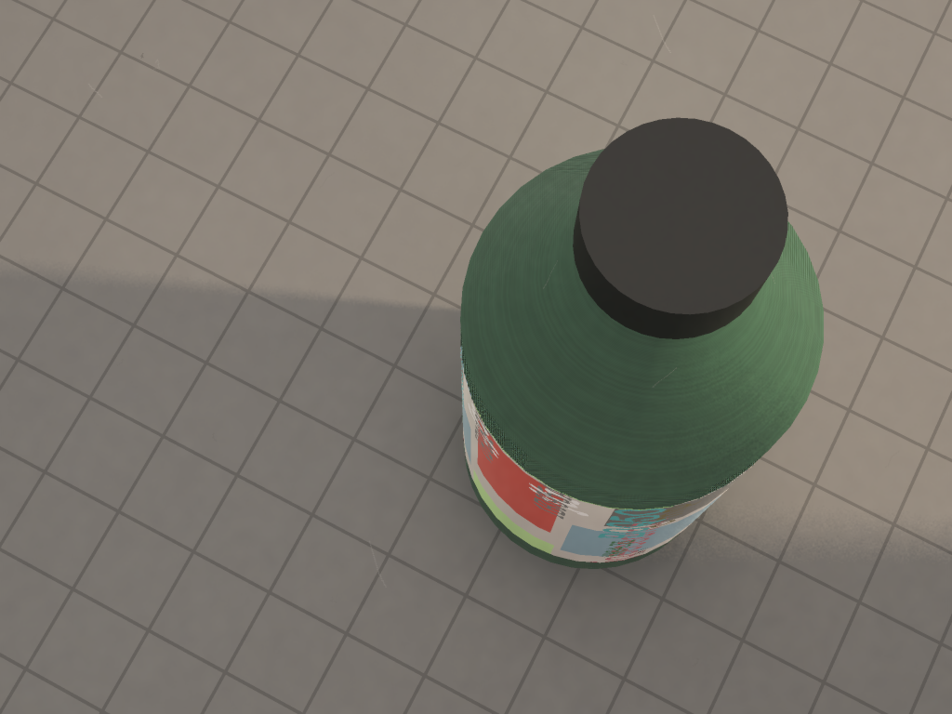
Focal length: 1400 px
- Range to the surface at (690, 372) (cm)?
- I'd estimate 22.0 cm.
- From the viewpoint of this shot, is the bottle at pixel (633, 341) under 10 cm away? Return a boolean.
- False
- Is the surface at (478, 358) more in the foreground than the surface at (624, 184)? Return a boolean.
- False
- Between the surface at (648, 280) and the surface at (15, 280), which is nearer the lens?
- The surface at (648, 280).
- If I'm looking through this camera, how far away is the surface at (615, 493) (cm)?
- Roughly 24.2 cm from the viewpoint.
